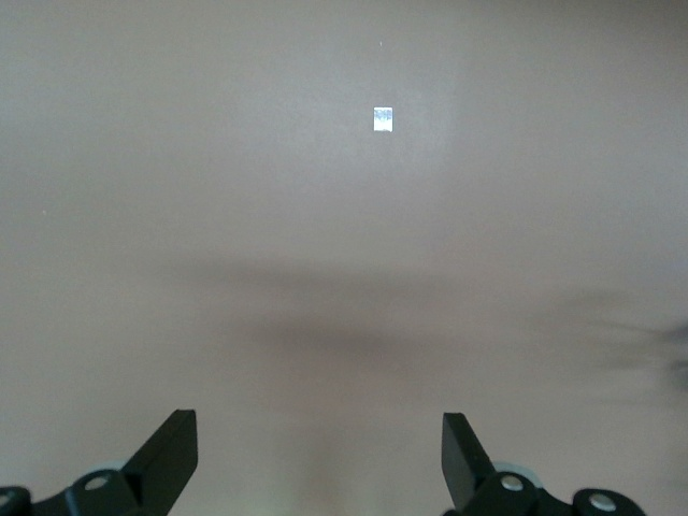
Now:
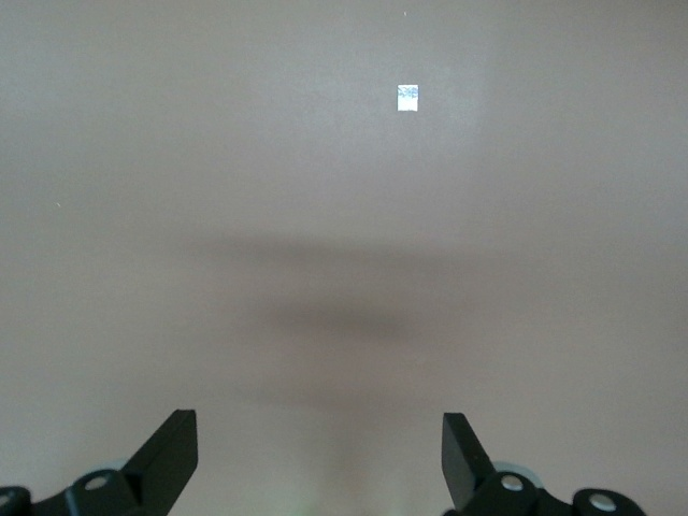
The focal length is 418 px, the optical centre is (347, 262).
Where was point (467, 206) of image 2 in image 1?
[437, 220]
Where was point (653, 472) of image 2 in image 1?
[611, 472]
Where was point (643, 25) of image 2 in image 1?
[591, 62]
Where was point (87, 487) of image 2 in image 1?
on the gripper
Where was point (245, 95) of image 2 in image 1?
[231, 112]
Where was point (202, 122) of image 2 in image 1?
[189, 136]
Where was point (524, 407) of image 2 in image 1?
[491, 411]
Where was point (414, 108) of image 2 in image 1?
[389, 128]
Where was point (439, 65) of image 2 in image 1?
[411, 90]
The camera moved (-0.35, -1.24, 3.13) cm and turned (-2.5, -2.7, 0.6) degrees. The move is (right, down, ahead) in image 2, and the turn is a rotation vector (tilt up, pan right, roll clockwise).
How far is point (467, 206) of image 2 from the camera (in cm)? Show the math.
Same point in image 1: (437, 220)
Lens distortion: small
Corrected for the turn = (437, 220) rotated by (2.5, 2.7, -0.6) degrees = (458, 200)
Shift in x = 458 - 467 = -9 px, too small to triangulate
Depth by eye ≈ 53.5 cm
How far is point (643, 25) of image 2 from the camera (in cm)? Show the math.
Same point in image 1: (591, 62)
Lens distortion: small
Corrected for the turn = (591, 62) rotated by (2.5, 2.7, -0.6) degrees = (622, 30)
Shift in x = 622 - 643 = -21 px
Pixels from centre = 622 - 347 = 275 px
Depth = (focal length * move right - pixels from centre * move ahead) / shift = (418 * (-0.35) - 275 * 3.13) / (-21) = (-146.3 - 860.75) / (-21) = -1007.05 / (-21) = 48.0 cm
